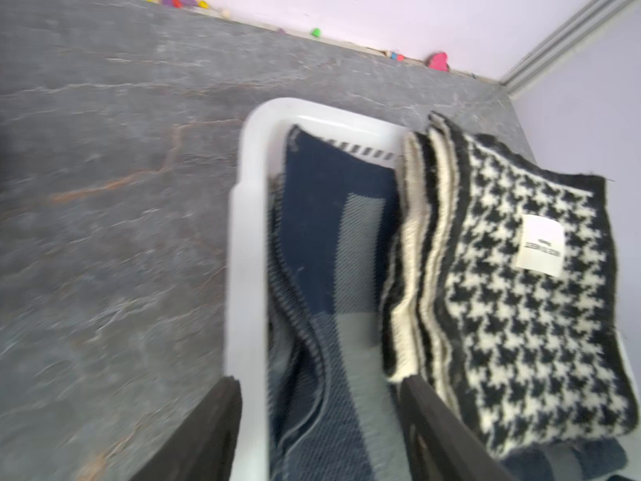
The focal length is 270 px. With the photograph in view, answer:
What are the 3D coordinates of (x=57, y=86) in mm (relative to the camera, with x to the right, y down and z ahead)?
(-209, -114, 207)

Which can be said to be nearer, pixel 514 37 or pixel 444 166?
pixel 444 166

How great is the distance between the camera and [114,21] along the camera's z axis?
0.24m

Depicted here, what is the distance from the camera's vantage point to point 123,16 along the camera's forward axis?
0.804 ft

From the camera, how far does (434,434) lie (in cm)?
7.4

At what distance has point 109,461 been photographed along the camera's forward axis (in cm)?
16.6

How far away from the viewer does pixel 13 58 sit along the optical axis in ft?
0.65

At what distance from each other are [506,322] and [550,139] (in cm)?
49.8

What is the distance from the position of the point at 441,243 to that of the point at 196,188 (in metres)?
0.20

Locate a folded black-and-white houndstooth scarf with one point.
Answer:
(511, 316)

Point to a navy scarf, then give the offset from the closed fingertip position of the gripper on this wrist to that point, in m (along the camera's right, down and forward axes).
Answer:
[327,216], offset (0.007, -0.065, 0.089)

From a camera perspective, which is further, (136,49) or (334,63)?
(334,63)

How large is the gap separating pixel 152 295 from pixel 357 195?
16.7 centimetres

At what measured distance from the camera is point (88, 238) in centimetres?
19.0

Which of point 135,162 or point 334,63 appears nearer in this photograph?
point 135,162

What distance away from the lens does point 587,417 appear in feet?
0.69

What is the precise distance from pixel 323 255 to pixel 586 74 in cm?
61.3

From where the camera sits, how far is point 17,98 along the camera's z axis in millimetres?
193

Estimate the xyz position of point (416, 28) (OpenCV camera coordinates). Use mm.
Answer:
(146, -304, 411)
